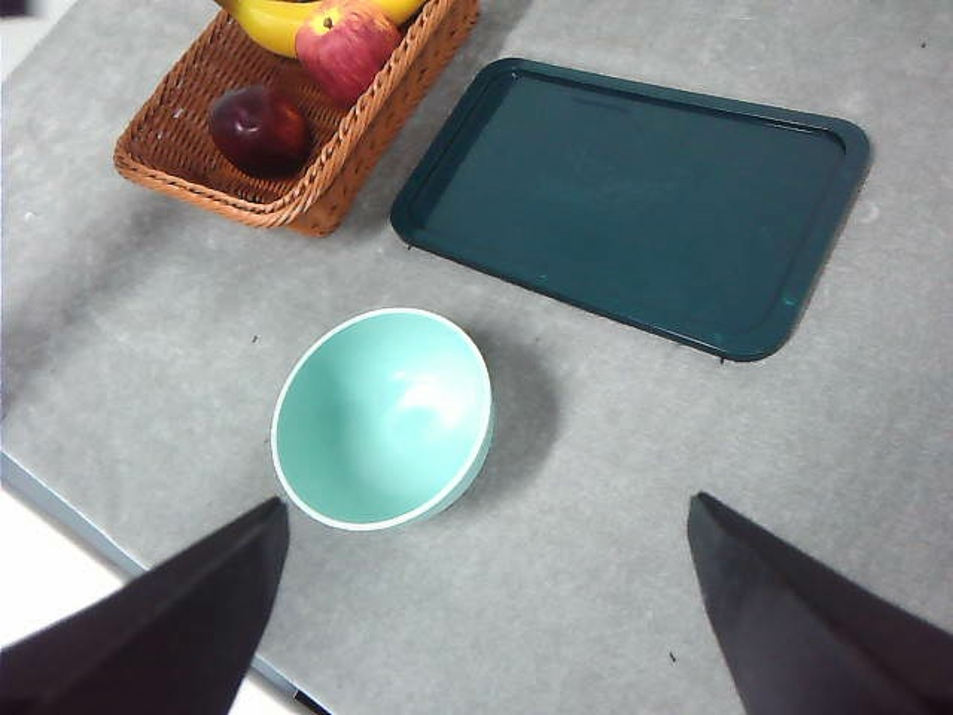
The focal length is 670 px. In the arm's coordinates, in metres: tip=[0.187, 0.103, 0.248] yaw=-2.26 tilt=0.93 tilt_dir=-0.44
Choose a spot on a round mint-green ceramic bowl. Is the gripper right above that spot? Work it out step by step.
Round mint-green ceramic bowl: pixel (383, 420)
Going straight down, the gripper lands at: (643, 652)
Error right in the image ≈ -0.133 m
Error up in the image ≈ 0.126 m
Image right, in the arm's axes = (cos(yaw), sin(yaw)) = (cos(-2.26), sin(-2.26)) = (-0.636, -0.772)
Image up, in the arm's axes = (-sin(yaw), cos(yaw)) = (0.772, -0.636)
Move = error right · image right + error up · image up = -0.133 · (-0.636, -0.772) + 0.126 · (0.772, -0.636) = (0.182, 0.023) m
Goal = tip + move = (0.187, 0.103) + (0.182, 0.023) = (0.369, 0.126) m
Length of the move = √(0.182² + 0.023²) = 0.183 m
Lined up (within 0.02 m)? 0.183 ≥ 0.02, so no
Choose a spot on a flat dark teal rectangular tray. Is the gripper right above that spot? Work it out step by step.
Flat dark teal rectangular tray: pixel (633, 203)
Going straight down, the gripper lands at: (643, 652)
Error right in the image ≈ 0.024 m
Error up in the image ≈ 0.251 m
Image right, in the arm's axes = (cos(yaw), sin(yaw)) = (cos(-2.26), sin(-2.26)) = (-0.636, -0.772)
Image up, in the arm's axes = (-sin(yaw), cos(yaw)) = (0.772, -0.636)
Move = error right · image right + error up · image up = 0.024 · (-0.636, -0.772) + 0.251 · (0.772, -0.636) = (0.179, -0.178) m
Goal = tip + move = (0.187, 0.103) + (0.179, -0.178) = (0.366, -0.075) m
Length of the move = √(0.179² + (-0.178)²) = 0.252 m
Lined up (within 0.02 m)? 0.252 ≥ 0.02, so no
